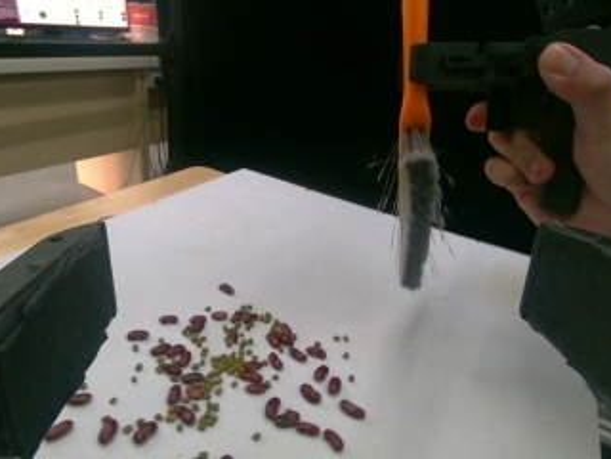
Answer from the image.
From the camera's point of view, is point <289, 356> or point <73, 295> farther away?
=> point <289, 356>
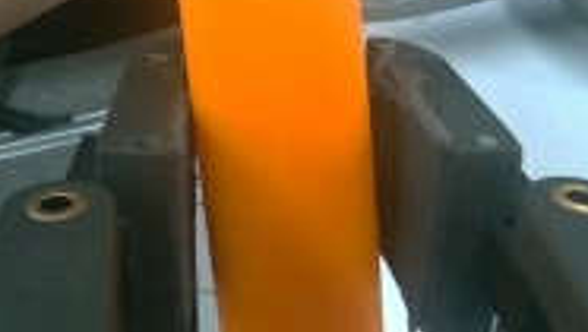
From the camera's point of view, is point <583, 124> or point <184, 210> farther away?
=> point <583, 124>
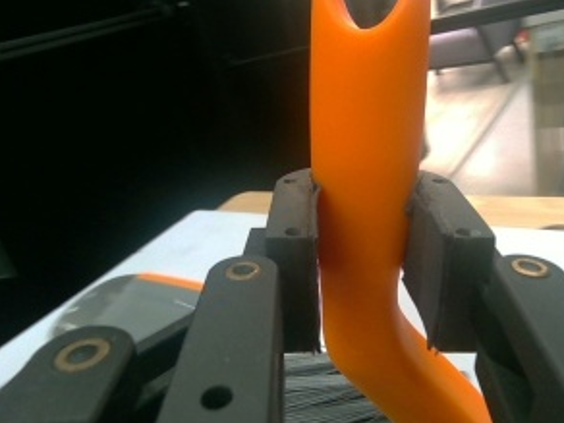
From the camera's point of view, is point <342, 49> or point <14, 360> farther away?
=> point <14, 360>
